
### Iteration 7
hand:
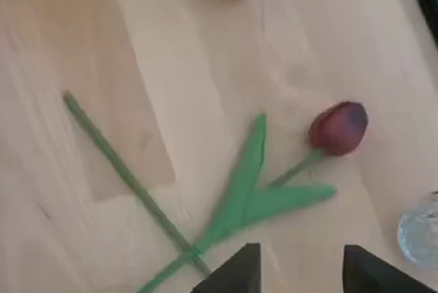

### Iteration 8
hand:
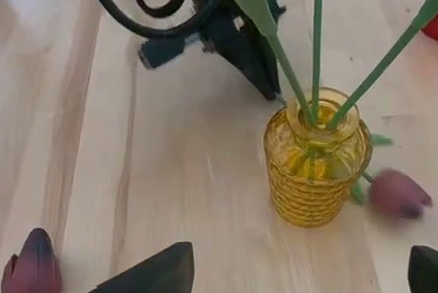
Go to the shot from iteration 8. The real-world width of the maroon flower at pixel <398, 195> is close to 1.8 in.
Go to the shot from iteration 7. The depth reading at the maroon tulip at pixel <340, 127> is 10.3 in.
